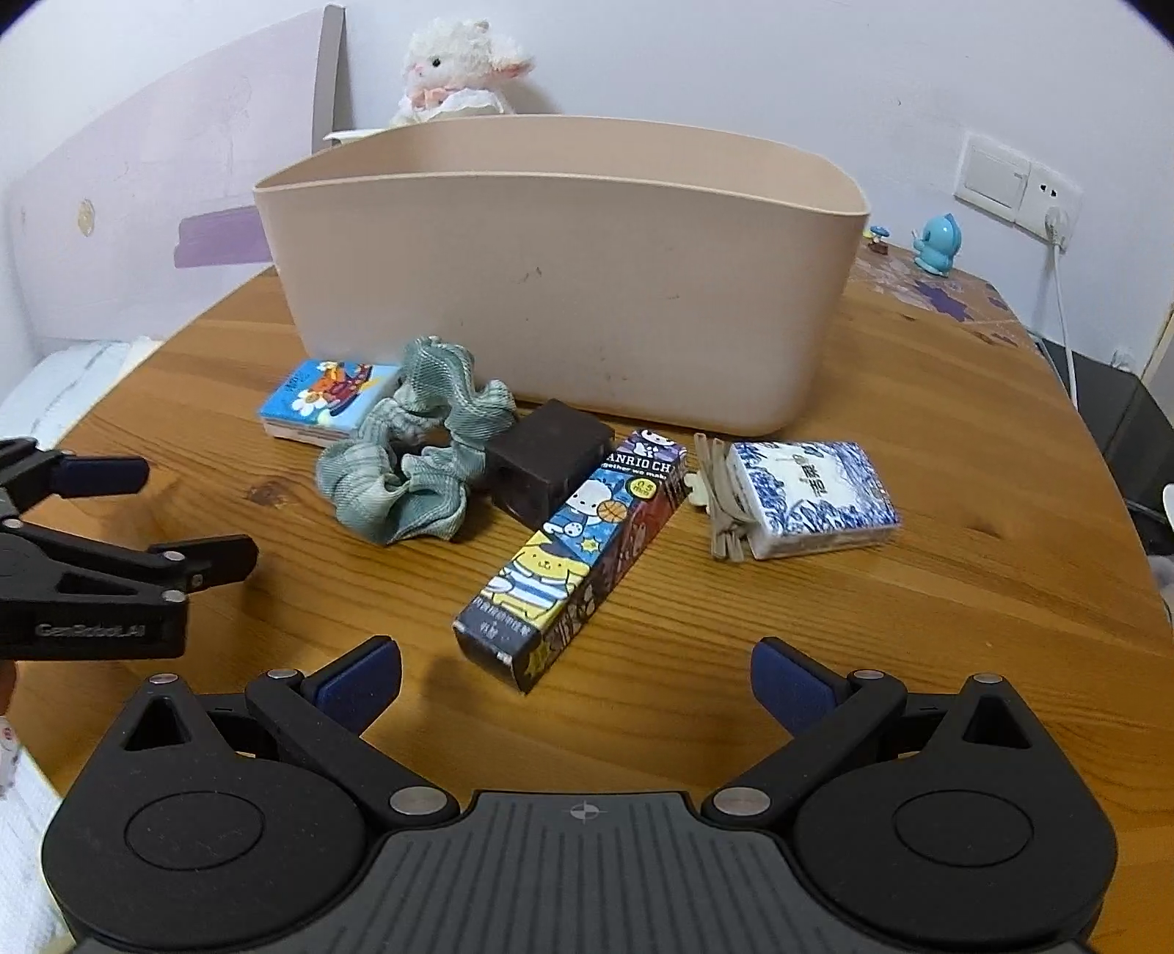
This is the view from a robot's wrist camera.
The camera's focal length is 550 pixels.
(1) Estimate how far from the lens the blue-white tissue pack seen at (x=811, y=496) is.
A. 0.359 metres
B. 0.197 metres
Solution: B.
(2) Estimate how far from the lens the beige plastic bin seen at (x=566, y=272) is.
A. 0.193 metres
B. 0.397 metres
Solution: A.
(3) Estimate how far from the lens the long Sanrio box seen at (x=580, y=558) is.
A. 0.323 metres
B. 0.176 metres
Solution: B.
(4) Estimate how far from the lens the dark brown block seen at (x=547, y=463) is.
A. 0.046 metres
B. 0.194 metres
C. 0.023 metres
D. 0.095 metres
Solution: B.
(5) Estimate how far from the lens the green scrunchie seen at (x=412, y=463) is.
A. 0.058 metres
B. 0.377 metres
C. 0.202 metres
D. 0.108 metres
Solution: C.
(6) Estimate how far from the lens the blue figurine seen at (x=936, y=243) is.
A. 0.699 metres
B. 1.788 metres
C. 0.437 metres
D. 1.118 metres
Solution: C.
